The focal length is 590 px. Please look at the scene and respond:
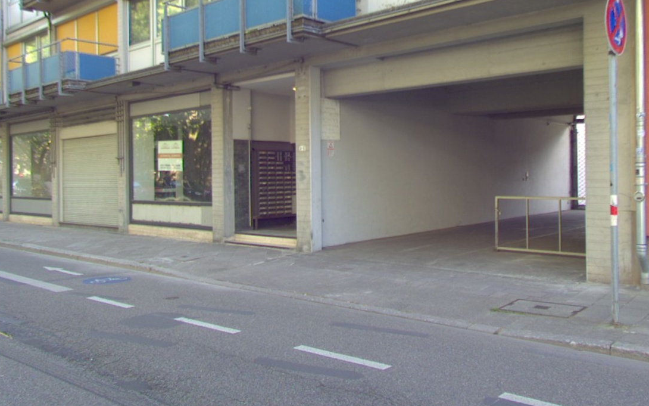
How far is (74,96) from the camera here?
49.4 feet

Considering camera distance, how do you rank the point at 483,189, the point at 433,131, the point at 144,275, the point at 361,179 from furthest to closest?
the point at 483,189
the point at 433,131
the point at 361,179
the point at 144,275

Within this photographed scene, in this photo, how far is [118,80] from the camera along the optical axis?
13.5 metres

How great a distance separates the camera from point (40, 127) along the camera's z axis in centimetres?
1887

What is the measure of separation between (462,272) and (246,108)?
638 cm

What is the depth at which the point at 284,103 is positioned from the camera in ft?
46.6

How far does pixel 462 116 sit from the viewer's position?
15320mm

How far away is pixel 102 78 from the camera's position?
15.0 metres

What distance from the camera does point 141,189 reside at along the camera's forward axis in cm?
1553

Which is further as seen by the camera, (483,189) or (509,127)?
(509,127)

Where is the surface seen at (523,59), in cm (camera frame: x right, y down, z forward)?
(292, -205, 868)

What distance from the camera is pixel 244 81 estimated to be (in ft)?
40.6

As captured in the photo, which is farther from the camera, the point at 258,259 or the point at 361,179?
the point at 361,179

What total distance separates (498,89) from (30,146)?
16.4 metres

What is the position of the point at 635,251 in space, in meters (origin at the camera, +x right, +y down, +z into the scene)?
(3.77, 0.56, 7.31)

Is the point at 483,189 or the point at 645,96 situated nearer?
the point at 645,96

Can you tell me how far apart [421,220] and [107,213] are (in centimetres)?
849

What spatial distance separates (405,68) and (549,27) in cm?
247

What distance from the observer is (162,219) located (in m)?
14.4

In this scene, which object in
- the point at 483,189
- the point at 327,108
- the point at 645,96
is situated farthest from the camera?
the point at 483,189

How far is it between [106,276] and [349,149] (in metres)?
5.09

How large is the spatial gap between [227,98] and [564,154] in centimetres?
1319

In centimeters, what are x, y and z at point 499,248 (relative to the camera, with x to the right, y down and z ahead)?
(301, 76, 1031)
